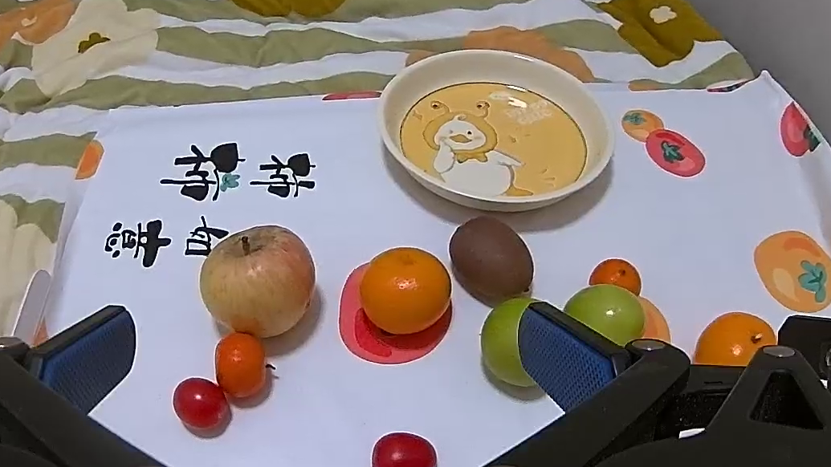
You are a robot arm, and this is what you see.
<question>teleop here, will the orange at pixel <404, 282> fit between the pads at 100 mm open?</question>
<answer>Yes</answer>
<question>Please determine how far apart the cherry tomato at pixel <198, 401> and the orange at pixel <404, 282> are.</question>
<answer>144 mm</answer>
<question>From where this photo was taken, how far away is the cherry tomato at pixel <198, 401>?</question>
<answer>328 mm</answer>
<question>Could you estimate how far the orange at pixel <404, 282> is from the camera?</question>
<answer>361 mm</answer>
